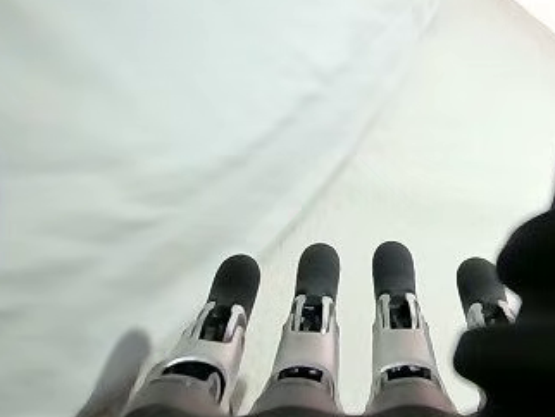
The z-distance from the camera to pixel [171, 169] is 281 mm.
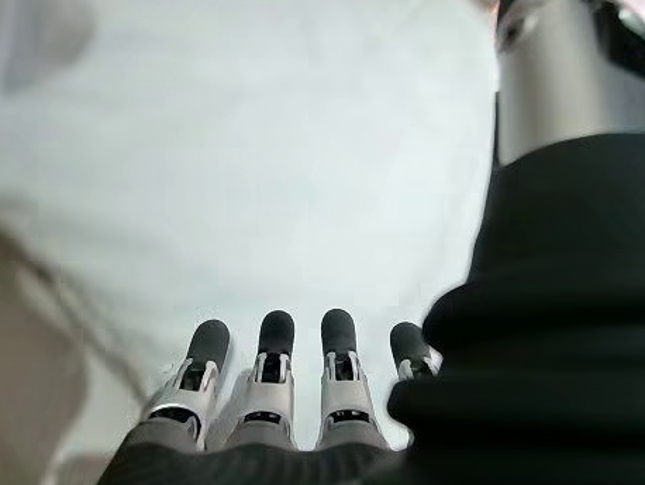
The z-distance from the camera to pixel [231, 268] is 263 mm.
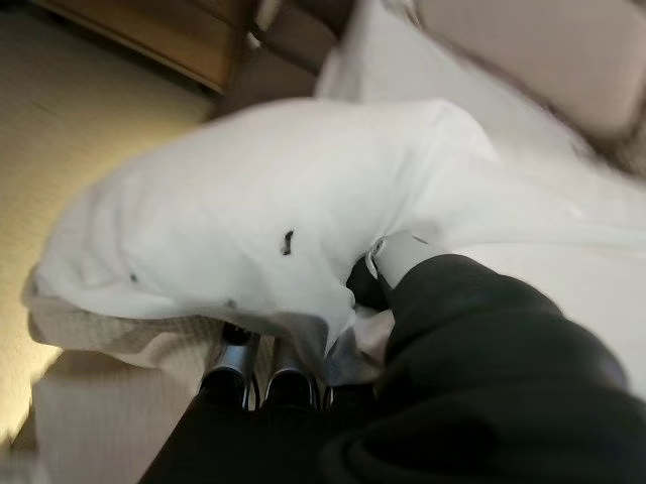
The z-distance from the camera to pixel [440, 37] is 536 mm.
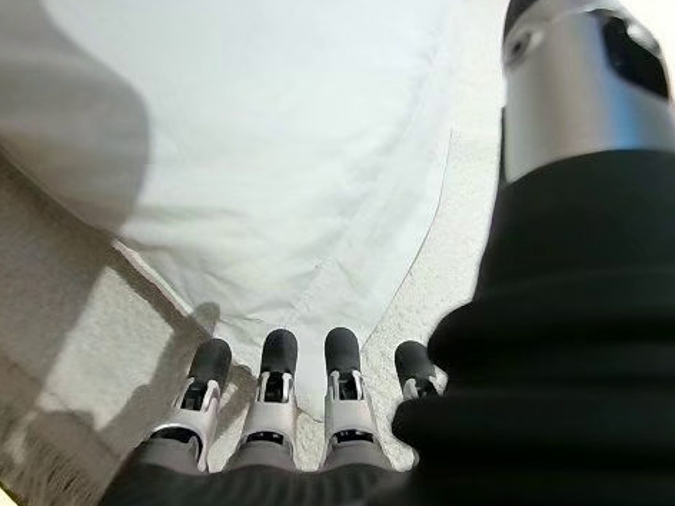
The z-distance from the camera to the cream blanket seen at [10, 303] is 256 mm.
